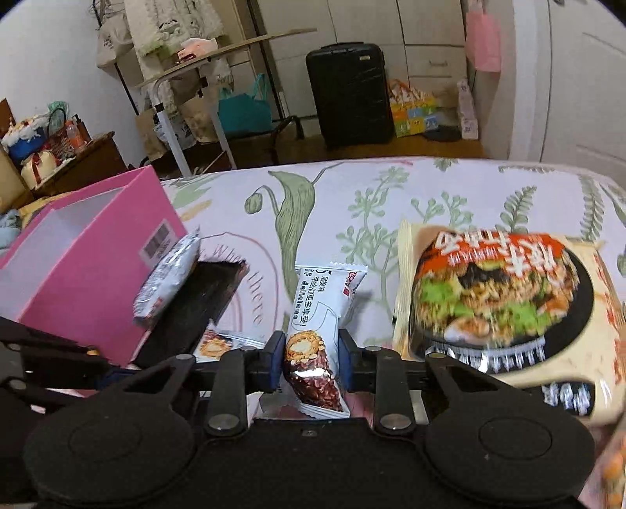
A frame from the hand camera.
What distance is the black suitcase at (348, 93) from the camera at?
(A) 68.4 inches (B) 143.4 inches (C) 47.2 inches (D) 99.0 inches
(C)
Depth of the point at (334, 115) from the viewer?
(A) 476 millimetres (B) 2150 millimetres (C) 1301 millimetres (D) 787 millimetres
(C)
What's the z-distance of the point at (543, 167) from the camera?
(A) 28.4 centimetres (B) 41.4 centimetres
(A)
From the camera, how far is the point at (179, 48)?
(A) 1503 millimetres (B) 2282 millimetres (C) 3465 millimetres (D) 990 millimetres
(D)
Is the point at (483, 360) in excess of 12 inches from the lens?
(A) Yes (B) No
(B)
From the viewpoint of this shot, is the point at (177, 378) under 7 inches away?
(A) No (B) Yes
(B)
